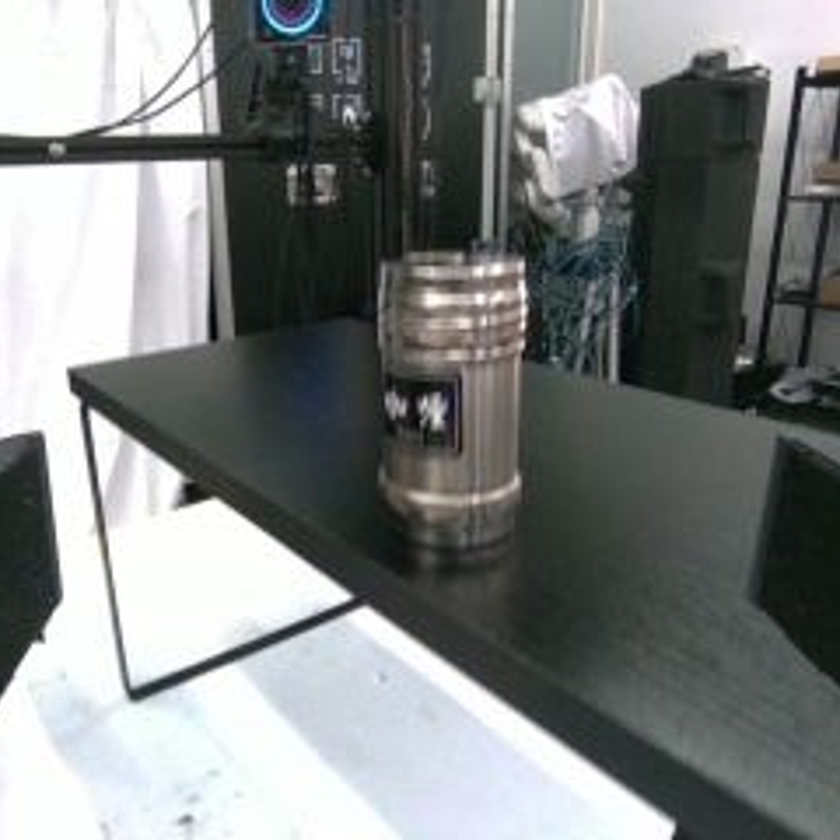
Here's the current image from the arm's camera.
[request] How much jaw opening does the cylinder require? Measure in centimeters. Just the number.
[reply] 3.7
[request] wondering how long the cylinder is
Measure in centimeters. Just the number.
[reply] 8.2
